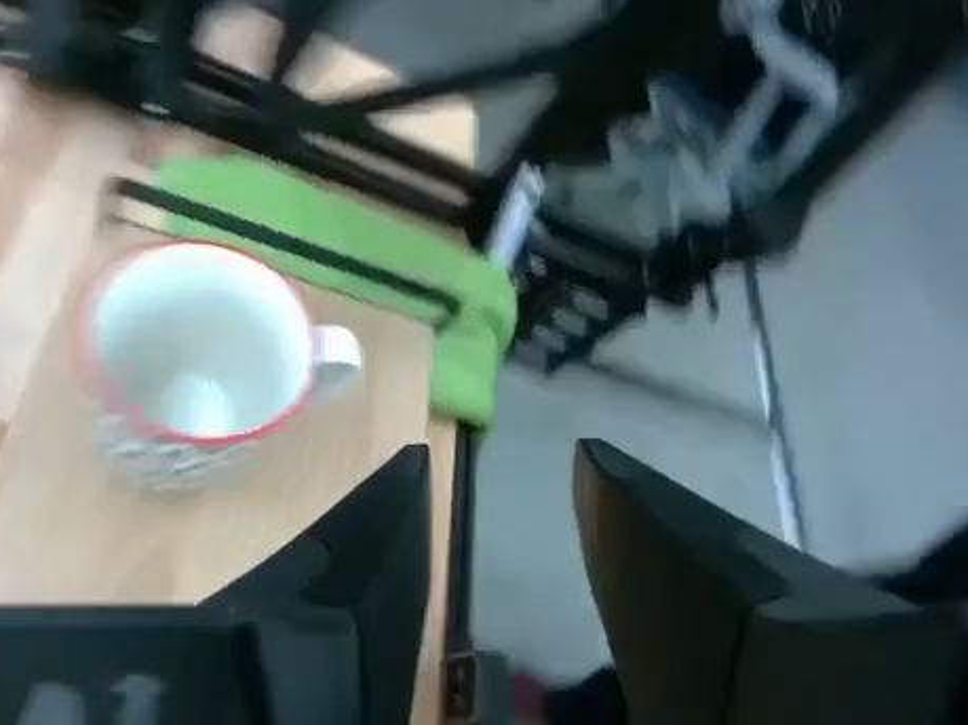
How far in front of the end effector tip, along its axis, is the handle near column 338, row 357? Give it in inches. 7.2 in.
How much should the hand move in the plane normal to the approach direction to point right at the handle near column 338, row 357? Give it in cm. Left: 5.4 cm, down: 4.9 cm.
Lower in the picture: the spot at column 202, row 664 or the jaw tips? The spot at column 202, row 664.
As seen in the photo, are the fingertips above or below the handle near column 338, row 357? Below.
